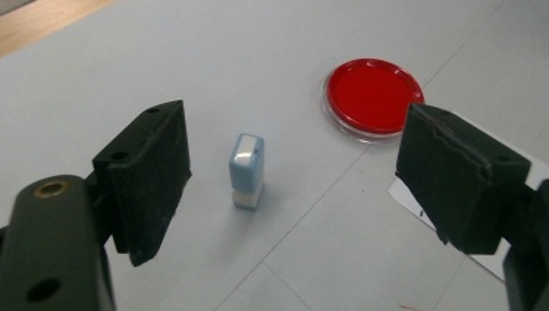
Query: In this picture, how far from the camera is the red dish at (375, 96) in centimetres?
Result: It's about 25.2 centimetres away.
Query: Let me know the depth of point (464, 260). Use centimetres.
Result: About 20.1 centimetres.
Query: Given point (436, 13) and point (245, 85), return the one closer to the camera.
Result: Point (245, 85), it seems.
Query: Length of the straight line joining point (245, 85) and point (417, 22) in centimetres?
Result: About 19.0 centimetres.
Query: what depth is point (260, 121) at
Use centimetres.
Result: The depth is 25.3 centimetres.
Query: what is distance of point (414, 214) to the camera
Use centimetres.
Result: Roughly 21.6 centimetres.
